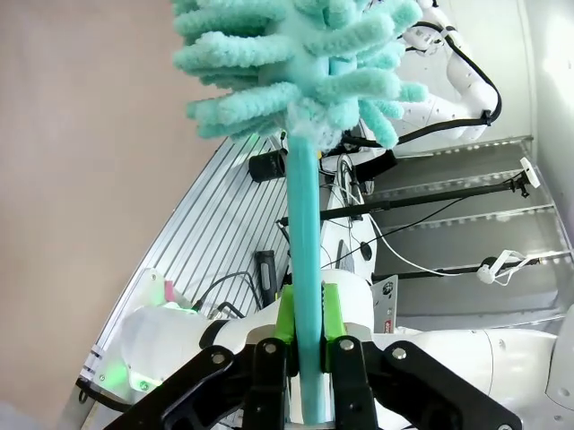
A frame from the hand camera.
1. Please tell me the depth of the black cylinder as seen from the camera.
90.2 cm
